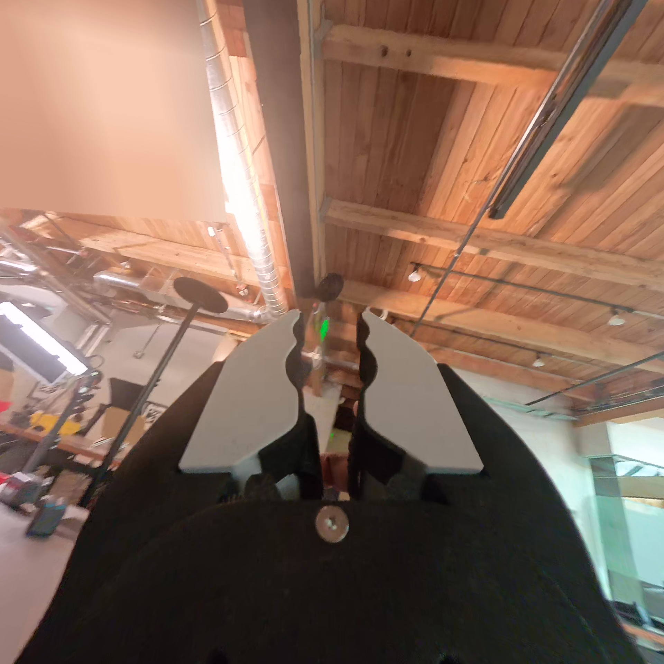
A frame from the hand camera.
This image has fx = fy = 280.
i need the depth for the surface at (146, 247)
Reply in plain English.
From where the picture was taken, the surface at (146, 247) is about 162.3 inches away.
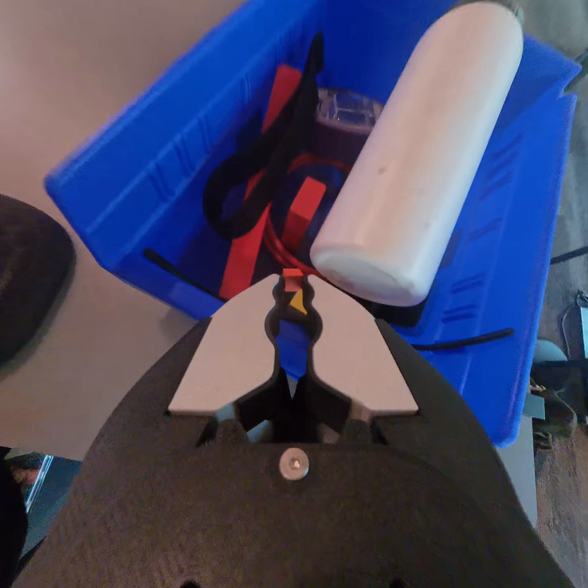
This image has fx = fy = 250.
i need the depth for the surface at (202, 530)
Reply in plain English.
From where the picture was taken, the surface at (202, 530) is about 1.6 inches away.
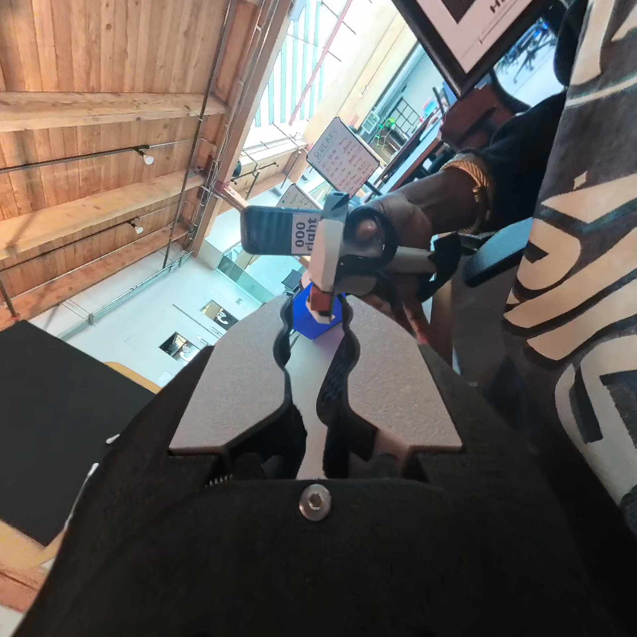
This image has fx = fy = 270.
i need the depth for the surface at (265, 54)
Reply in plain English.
From where the picture was taken, the surface at (265, 54) is about 136.0 inches away.
